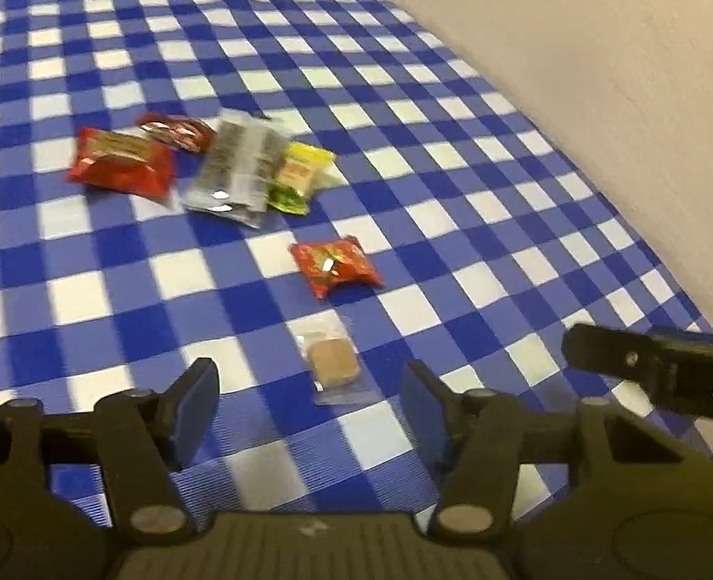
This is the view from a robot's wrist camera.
**Work out how far the grey packet at column 235, row 169 is from the camera's viewpoint. Give it in millimetres. Leave out the unit.**
285

**Depth order question: does the surface at column 230, row 97 come after the small red packet at column 335, row 265 going away from the camera? (Y/N)**
Y.

**The surface at column 536, row 19 or the wall at column 608, row 8, farther from camera?**
surface at column 536, row 19

**Can you tell how much farther the camera is from the surface at column 677, row 31 than from the surface at column 289, row 314? Give it in millimetres. Leave out the unit.**
57

**Which is nearest the camera out of the surface at column 389, row 84 and the surface at column 20, row 352?**
surface at column 20, row 352

**For the log: distance between the grey packet at column 235, row 169 and the small red packet at column 335, row 265? Give it in millimetres. Leave out the unit.**
79

**Give me the depth of the surface at column 344, row 482. Give it in millimetres. Leave out the unit.**
220

